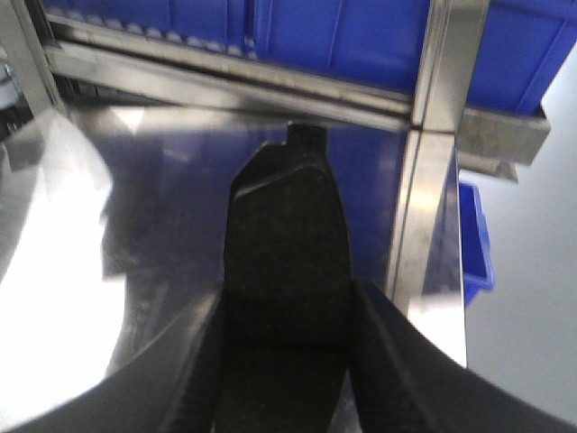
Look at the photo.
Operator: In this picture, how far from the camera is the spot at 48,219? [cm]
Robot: That's 49.0 centimetres.
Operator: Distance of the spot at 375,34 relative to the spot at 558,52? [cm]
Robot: Roughly 25.0 centimetres in a straight line.
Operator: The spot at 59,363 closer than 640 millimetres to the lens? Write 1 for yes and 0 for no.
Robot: 1
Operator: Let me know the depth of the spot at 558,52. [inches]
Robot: It's 24.2 inches away.
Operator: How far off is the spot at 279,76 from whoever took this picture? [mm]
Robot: Estimated at 679 millimetres.
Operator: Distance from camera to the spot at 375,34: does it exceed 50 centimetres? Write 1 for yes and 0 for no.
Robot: 1
